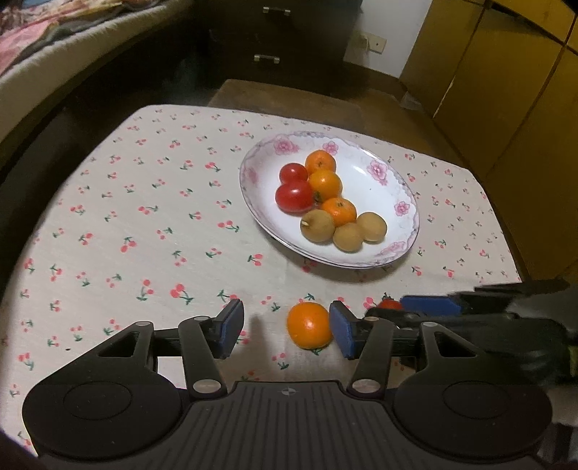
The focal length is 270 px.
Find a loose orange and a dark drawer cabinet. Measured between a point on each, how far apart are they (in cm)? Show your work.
Loose orange: pixel (309, 324), depth ≈ 18.0 cm
Dark drawer cabinet: pixel (274, 36), depth ≈ 75.7 cm
Gap across the image ≈ 79.8 cm
Depth gap = 75.7 − 18.0 = 57.7 cm
Distance = √(gap across the image² + depth gap²) = √(79.8² + 57.7²) = 98.5 cm
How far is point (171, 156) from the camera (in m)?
0.288
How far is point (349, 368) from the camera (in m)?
0.193
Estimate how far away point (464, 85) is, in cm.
75.1
